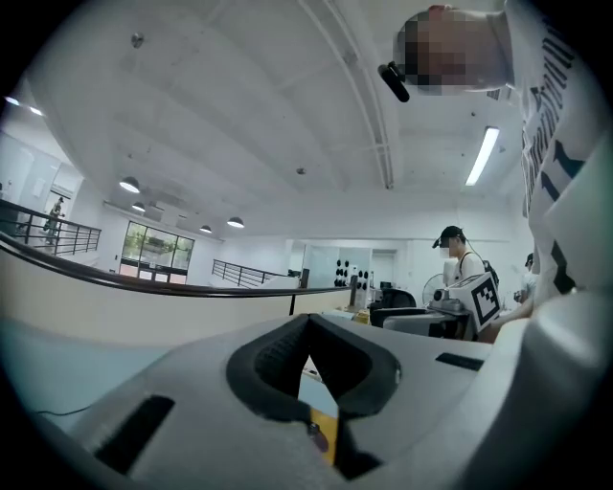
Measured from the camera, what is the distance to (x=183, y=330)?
0.479 metres

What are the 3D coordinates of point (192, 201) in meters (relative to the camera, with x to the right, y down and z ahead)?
(-4.512, -1.654, 4.813)

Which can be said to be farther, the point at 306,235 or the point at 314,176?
the point at 306,235

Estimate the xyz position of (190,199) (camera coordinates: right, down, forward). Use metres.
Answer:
(-4.488, -1.693, 4.666)

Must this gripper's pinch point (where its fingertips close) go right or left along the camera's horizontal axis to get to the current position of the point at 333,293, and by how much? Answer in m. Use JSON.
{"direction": "right", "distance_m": 0.383}

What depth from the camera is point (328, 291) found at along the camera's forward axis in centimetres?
173.3

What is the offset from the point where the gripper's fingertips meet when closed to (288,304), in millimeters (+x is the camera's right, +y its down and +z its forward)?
(-140, 454, 1009)

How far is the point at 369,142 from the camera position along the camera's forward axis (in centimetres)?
228.3

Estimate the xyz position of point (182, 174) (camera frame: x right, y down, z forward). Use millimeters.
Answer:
(-3774, -2104, 3421)

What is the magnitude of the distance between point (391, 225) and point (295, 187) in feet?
9.225

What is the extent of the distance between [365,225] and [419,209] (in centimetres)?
129.7

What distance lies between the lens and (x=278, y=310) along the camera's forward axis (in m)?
1.012

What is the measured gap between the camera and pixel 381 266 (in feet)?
14.944

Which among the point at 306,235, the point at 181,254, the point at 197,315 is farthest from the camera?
the point at 181,254

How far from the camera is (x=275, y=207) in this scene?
494.7 centimetres

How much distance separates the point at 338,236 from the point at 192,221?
234.98 inches

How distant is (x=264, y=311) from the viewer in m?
0.905

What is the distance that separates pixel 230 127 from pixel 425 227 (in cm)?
453.8

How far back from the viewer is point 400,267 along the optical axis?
12.651ft

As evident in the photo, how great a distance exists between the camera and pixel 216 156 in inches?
116.18

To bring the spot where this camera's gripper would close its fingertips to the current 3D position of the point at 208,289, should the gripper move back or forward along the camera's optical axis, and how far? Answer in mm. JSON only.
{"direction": "forward", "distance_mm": 541}

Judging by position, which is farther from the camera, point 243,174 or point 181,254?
point 181,254

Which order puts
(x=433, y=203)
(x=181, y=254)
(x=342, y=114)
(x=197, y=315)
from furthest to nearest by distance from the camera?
1. (x=181, y=254)
2. (x=433, y=203)
3. (x=342, y=114)
4. (x=197, y=315)

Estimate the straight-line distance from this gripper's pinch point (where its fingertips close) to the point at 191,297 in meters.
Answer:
0.707

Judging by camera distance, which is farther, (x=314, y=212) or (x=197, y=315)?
(x=314, y=212)

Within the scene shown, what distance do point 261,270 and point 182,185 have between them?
4.122 m

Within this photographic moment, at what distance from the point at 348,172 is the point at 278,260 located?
3379 mm
